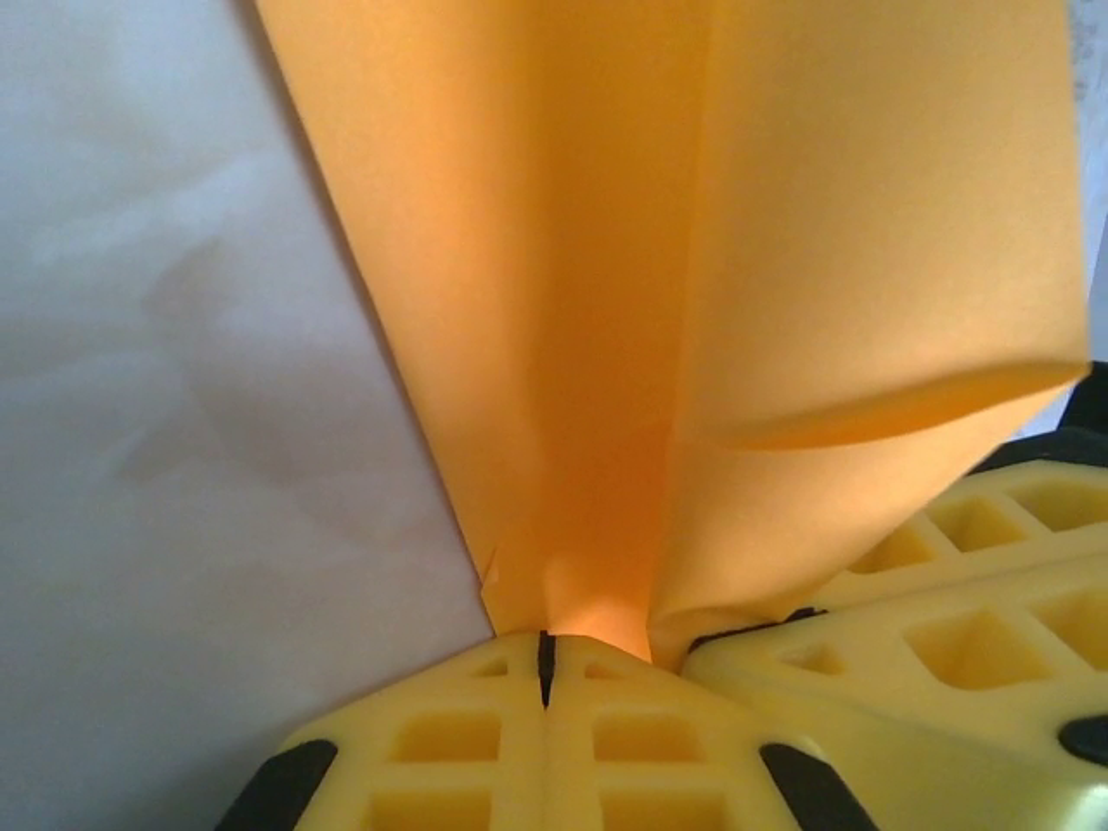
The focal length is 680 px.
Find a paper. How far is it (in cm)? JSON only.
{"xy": [721, 272], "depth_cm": 5.4}
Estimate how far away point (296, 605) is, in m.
0.067
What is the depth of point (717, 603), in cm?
7.1
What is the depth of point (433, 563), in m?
0.078
